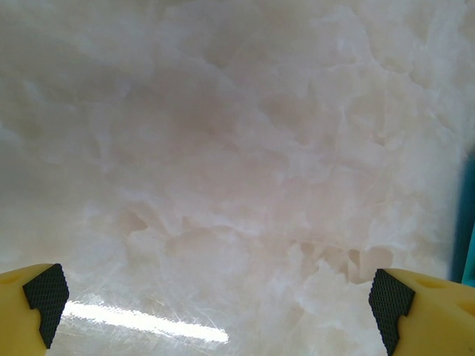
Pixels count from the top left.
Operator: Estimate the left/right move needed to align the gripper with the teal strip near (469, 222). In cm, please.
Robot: Right by 18.3 centimeters
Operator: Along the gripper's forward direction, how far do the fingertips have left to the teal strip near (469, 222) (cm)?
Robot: 11.7 centimeters
